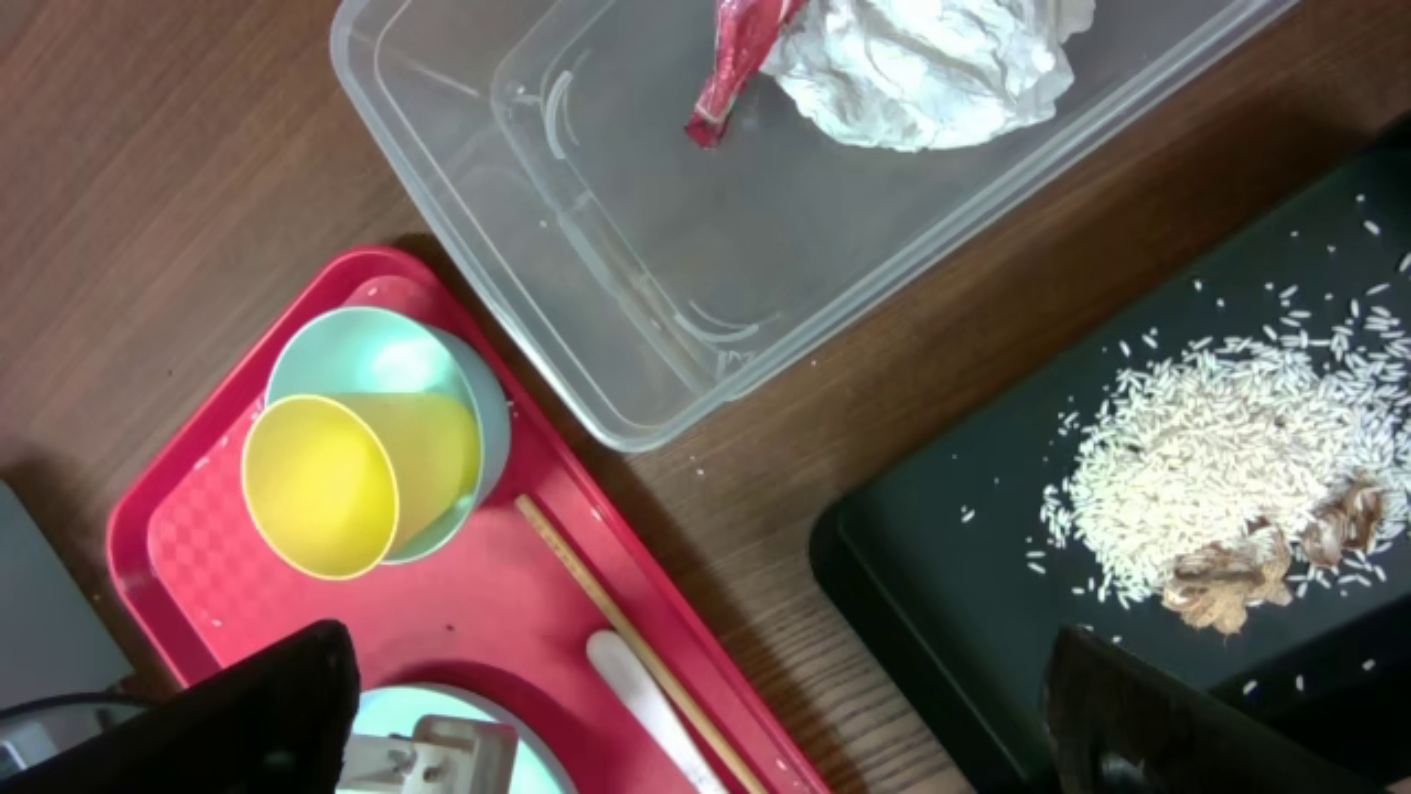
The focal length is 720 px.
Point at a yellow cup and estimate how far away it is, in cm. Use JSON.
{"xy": [360, 464], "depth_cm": 30.9}
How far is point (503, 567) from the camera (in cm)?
37.2
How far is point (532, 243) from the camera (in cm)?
28.3
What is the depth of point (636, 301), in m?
0.331
